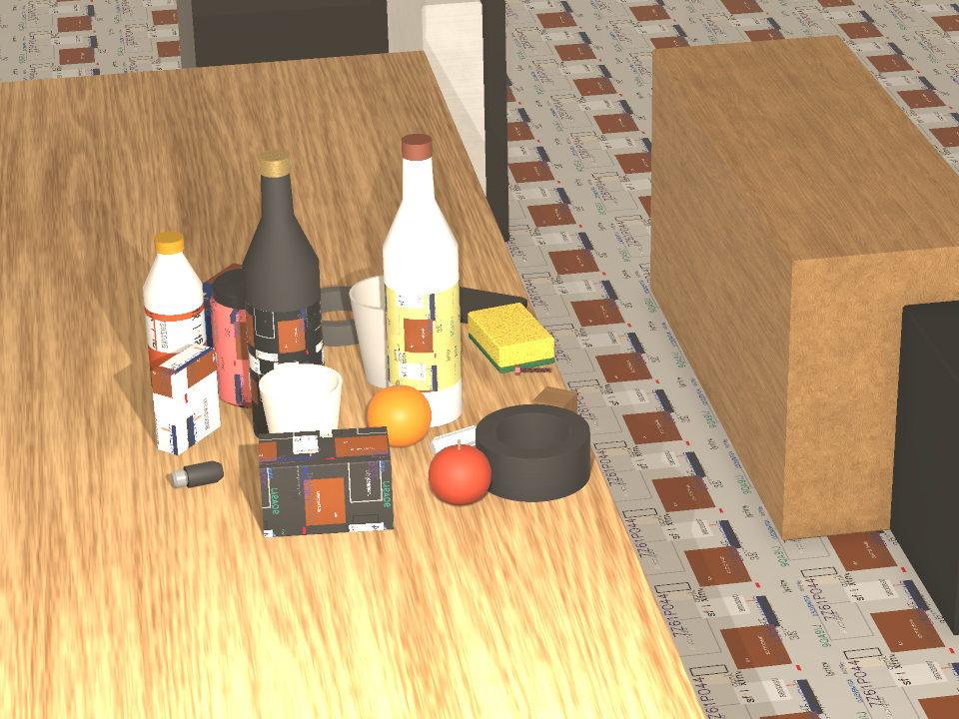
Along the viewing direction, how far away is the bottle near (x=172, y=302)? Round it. 264 centimetres
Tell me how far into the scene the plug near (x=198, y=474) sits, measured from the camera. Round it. 254 centimetres
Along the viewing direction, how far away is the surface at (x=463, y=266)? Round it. 300 centimetres
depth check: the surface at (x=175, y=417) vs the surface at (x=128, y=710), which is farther the surface at (x=175, y=417)
